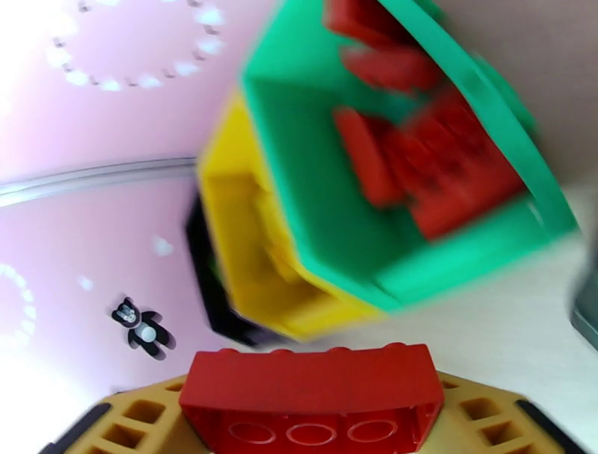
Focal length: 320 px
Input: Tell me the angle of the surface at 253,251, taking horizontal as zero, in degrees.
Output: 88°.
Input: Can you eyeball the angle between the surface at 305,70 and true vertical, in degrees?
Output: 8°.
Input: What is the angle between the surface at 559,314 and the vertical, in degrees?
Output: 90°.
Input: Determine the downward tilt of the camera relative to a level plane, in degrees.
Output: 34°.
